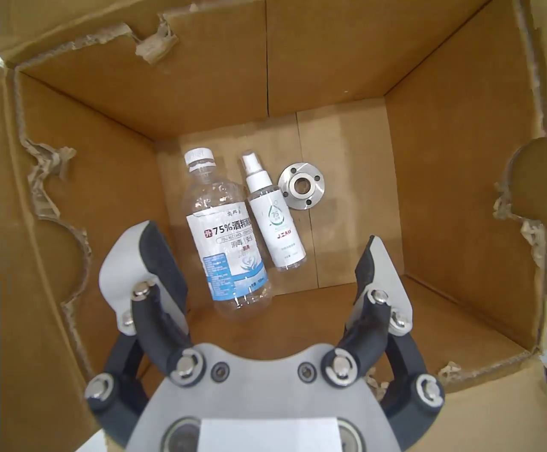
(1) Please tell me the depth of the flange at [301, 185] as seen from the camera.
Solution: Looks like 244 millimetres.
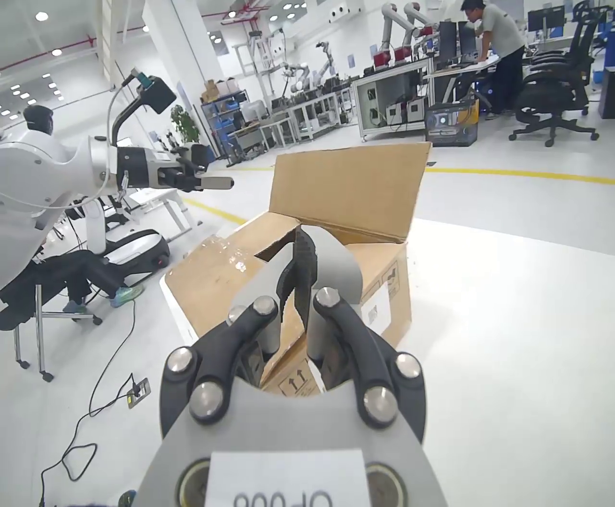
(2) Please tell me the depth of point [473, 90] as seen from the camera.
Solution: Looks like 2513 millimetres.
